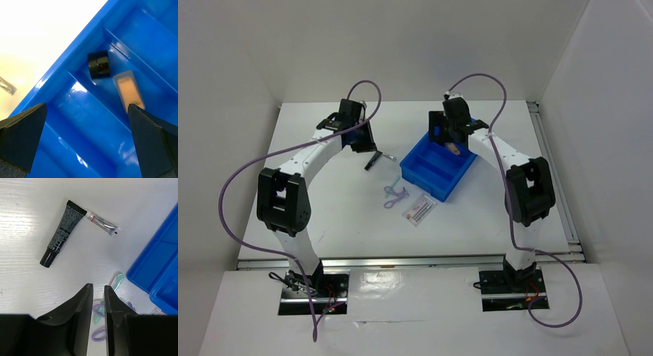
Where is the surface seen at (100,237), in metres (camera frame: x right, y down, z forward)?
(0.018, -0.046, 0.263)

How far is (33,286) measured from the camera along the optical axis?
259 mm

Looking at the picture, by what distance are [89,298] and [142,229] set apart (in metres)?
0.196

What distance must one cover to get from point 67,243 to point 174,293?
24.1 centimetres

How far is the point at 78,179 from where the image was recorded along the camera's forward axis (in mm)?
233

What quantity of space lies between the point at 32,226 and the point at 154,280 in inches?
7.28

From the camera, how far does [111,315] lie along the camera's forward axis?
7.8cm

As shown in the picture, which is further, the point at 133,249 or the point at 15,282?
the point at 133,249

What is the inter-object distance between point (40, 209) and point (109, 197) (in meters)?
0.101

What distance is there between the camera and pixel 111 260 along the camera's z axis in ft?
0.915

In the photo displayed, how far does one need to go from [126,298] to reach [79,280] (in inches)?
3.89

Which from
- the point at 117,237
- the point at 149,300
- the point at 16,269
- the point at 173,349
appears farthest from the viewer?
the point at 149,300

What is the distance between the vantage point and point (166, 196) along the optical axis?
271mm

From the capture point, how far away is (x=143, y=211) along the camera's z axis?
26.8 centimetres

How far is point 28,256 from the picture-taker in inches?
9.66

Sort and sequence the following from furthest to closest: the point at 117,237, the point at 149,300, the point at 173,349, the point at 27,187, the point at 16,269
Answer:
the point at 149,300, the point at 117,237, the point at 16,269, the point at 27,187, the point at 173,349

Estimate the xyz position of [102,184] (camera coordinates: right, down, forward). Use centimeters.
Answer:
(2.0, -12.0, 24.2)

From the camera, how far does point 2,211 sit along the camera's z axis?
22.3cm

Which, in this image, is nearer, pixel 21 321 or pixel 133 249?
pixel 21 321

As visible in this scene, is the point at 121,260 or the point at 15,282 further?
the point at 121,260

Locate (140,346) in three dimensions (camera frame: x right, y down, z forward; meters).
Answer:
(0.009, 0.014, 0.029)

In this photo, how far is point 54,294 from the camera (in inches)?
10.66

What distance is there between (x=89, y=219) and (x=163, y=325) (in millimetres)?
234
